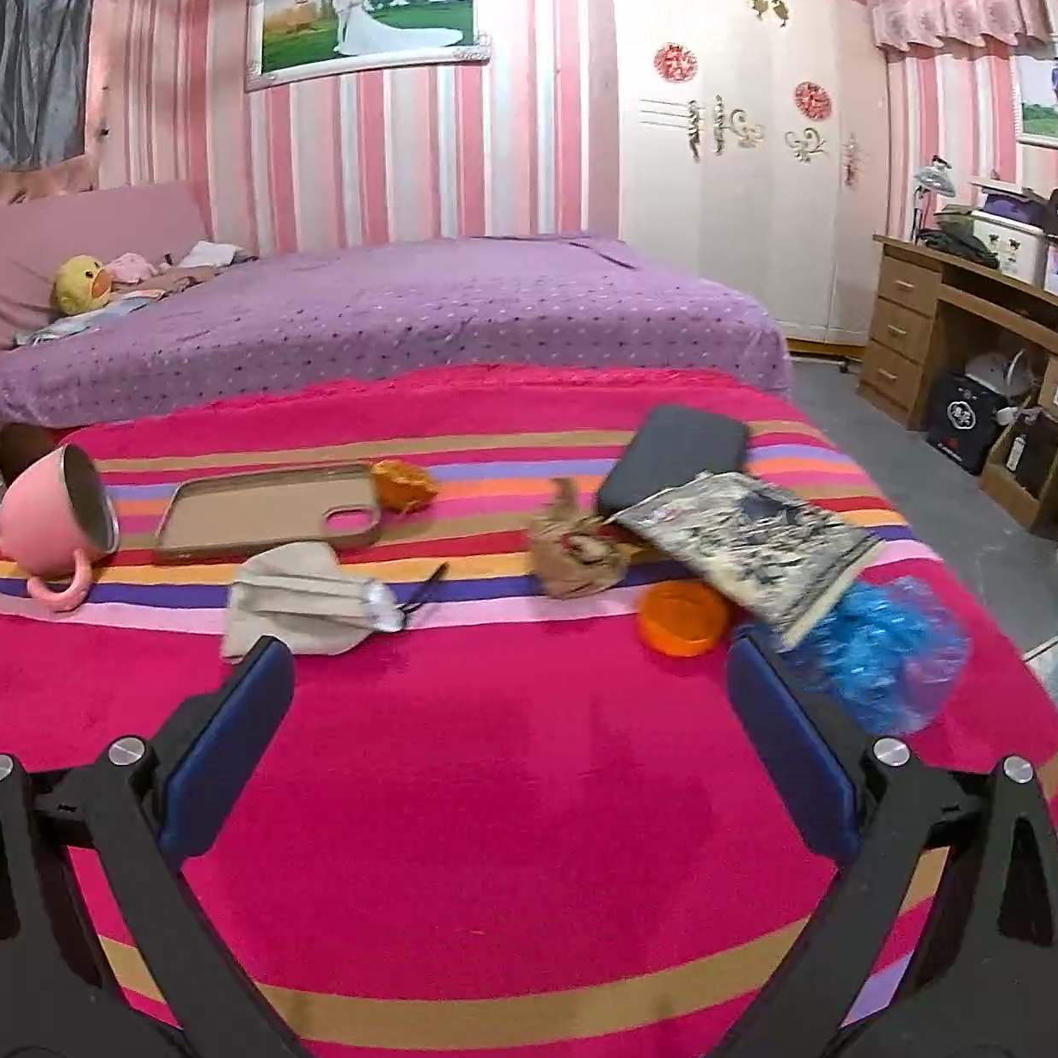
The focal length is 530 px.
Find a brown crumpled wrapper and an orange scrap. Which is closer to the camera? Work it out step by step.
Brown crumpled wrapper: at (577, 548), depth ≈ 24.3 cm
Orange scrap: at (405, 484), depth ≈ 30.3 cm
Compare the depths: 24.3 < 30.3
Answer: brown crumpled wrapper
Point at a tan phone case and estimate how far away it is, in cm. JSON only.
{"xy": [267, 518], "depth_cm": 30.5}
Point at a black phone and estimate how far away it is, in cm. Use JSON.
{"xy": [680, 462], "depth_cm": 32.9}
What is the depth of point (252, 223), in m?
2.459
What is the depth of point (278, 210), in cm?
244.3
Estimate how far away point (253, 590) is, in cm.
22.3
